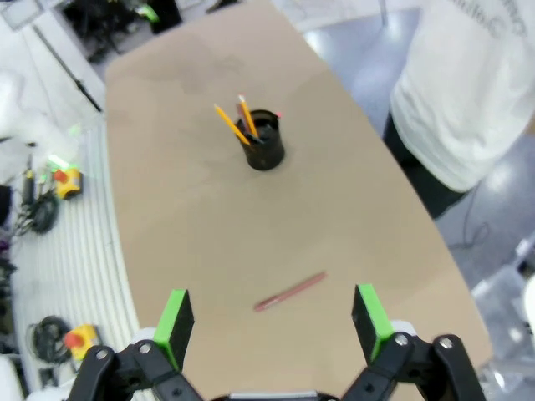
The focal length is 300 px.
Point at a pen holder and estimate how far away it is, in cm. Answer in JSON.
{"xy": [264, 154], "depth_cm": 56.3}
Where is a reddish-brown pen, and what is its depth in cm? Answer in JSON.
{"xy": [277, 298], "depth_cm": 51.4}
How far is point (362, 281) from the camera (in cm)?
50.4
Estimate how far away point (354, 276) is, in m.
0.509
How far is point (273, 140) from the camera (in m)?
0.541
